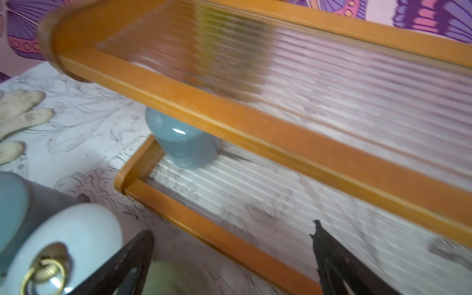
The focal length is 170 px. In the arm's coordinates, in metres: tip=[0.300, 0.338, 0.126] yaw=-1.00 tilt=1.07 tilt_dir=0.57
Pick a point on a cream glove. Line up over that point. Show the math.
Cream glove: pixel (35, 116)
Going straight down, the gripper lands at: (232, 253)
Offset right in the image ~ -0.333 m
Offset up in the image ~ 0.181 m
Image right, in the arm's axes = (cos(yaw), sin(yaw)) = (cos(-1.00), sin(-1.00)) = (0.540, -0.841)
Image up, in the arm's axes = (-sin(yaw), cos(yaw)) = (0.841, 0.540)
Move = offset right * image right + offset up * image up = -0.333 * (0.540, -0.841) + 0.181 * (0.841, 0.540) = (-0.028, 0.378) m
Goal = tip + move = (0.300, 0.338) + (-0.028, 0.378) = (0.272, 0.716) m
Distance to move = sqrt((-0.028)**2 + 0.378**2) = 0.379 m
Already lined up (within 0.02 m)? 0.379 >= 0.02, so no
